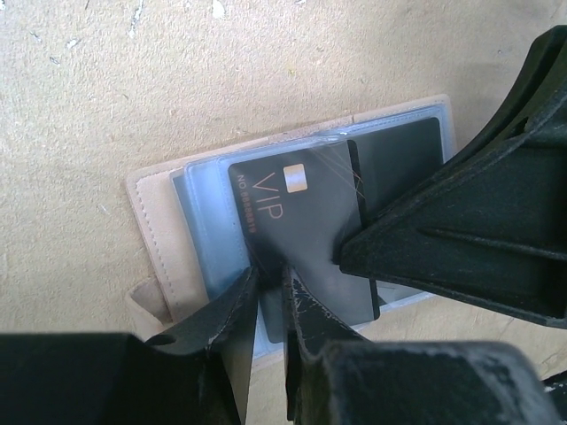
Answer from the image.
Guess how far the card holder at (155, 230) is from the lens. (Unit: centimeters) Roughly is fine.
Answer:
Looks like 14 cm.
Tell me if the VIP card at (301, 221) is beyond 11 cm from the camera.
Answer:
Yes.
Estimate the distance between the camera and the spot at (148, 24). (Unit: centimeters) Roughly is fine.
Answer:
It's about 12 cm away.
